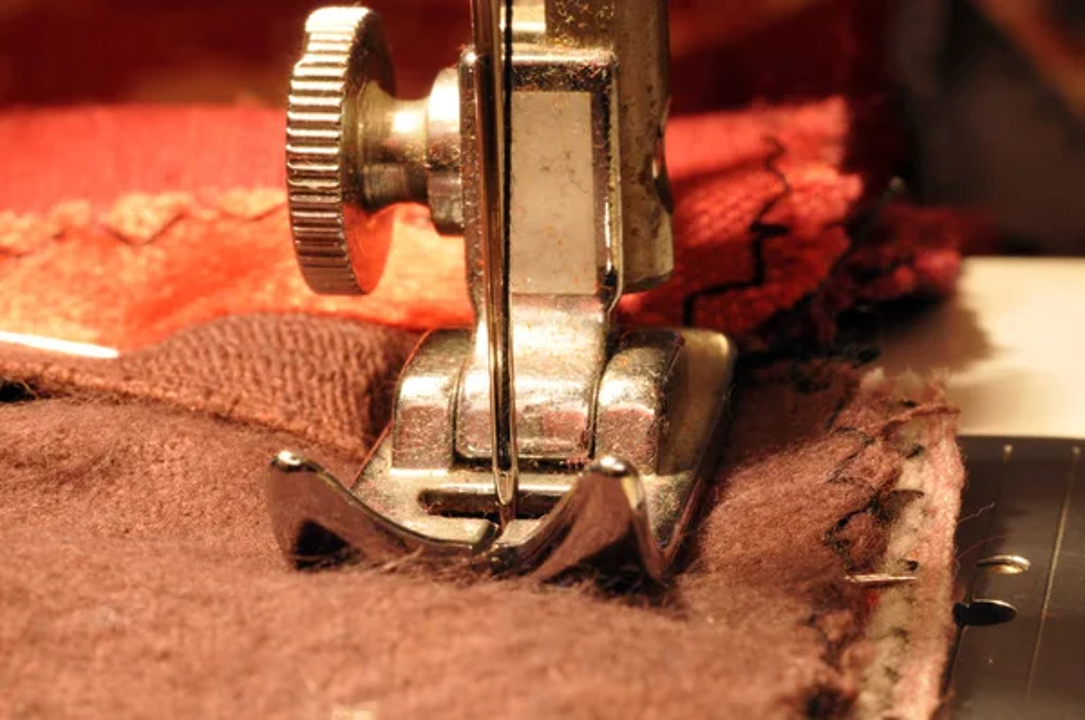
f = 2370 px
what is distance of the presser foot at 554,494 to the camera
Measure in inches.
The depth is 4.8 inches.
